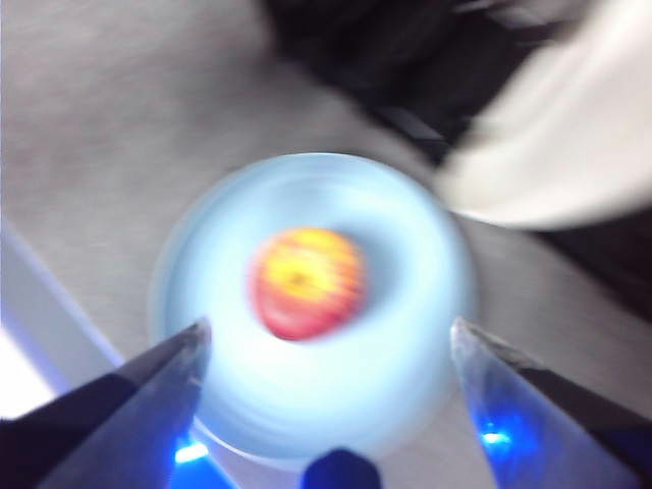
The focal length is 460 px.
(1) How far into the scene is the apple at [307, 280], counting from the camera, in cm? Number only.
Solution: 25.1
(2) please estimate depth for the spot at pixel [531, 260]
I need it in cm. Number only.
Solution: 30.4
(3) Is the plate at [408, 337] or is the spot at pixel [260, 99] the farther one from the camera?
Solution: spot at pixel [260, 99]
